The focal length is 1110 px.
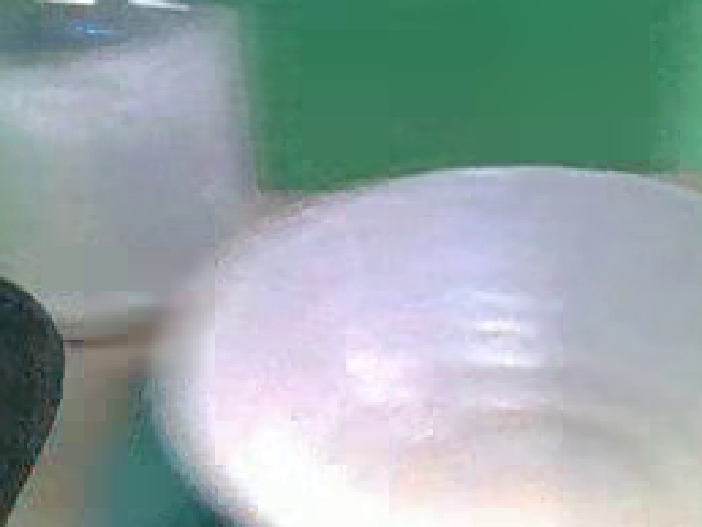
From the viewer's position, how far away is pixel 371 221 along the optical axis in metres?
0.278

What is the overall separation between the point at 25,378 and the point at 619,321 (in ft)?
0.675

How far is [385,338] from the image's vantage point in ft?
0.909

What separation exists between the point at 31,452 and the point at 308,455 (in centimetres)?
15.9

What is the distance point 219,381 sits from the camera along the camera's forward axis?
0.239 meters

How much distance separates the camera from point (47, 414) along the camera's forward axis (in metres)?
0.102

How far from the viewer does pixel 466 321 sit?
28.3 cm

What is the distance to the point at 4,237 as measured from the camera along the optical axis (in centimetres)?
32.4

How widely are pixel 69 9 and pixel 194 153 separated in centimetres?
5.7

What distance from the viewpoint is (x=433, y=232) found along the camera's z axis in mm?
282

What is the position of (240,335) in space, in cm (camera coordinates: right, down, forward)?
(-2.5, 1.6, 25.2)

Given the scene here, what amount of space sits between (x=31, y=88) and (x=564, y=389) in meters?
0.162

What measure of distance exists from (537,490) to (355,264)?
0.070 metres

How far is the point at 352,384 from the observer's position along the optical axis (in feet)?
0.887

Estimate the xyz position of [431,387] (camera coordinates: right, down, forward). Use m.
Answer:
(0.020, 0.031, 0.280)

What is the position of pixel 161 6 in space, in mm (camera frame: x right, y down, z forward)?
(-53, -71, 308)

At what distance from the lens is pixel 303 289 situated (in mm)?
268
